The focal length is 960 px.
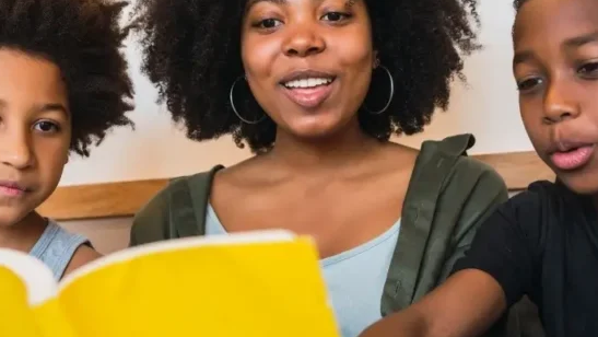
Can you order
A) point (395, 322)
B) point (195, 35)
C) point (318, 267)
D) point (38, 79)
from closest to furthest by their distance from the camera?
point (318, 267)
point (395, 322)
point (38, 79)
point (195, 35)

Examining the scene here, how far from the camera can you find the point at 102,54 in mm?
1145

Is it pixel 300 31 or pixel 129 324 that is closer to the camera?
pixel 129 324

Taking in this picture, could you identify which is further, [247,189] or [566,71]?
[247,189]

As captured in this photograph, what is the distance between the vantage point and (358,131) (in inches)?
47.0

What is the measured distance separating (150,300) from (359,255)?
24.3 inches

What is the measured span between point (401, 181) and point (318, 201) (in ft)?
0.33

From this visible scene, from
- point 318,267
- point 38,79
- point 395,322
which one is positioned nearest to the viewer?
point 318,267

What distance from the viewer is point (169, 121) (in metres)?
1.61

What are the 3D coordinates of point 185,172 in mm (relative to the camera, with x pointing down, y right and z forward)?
(7, -187, 1600)

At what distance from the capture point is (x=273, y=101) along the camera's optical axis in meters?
1.11

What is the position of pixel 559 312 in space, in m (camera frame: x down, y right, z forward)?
(0.14, 0.25, 0.90)

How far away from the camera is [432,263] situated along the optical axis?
1002 mm

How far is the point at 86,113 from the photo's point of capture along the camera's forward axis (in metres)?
1.15

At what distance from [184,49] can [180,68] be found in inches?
1.0

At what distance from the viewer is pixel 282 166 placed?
3.91 feet

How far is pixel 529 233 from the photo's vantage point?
935 mm

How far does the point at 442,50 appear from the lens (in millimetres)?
1227

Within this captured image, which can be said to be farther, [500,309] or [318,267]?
[500,309]

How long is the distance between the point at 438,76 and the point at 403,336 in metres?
0.50

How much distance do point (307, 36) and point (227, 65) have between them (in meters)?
0.22

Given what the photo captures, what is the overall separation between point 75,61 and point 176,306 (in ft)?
2.26

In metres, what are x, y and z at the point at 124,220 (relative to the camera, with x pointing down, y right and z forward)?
(0.09, -0.29, 1.60)
